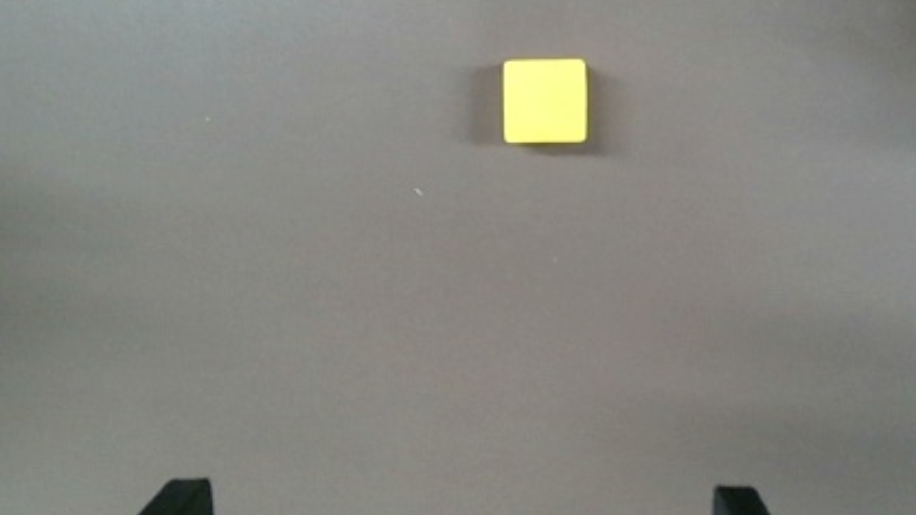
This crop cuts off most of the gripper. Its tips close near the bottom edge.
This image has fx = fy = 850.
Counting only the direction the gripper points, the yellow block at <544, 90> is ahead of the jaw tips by 14 in.
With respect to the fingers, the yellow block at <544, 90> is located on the right.
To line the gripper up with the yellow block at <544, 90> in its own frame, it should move 1 in to the right and 3 in up.
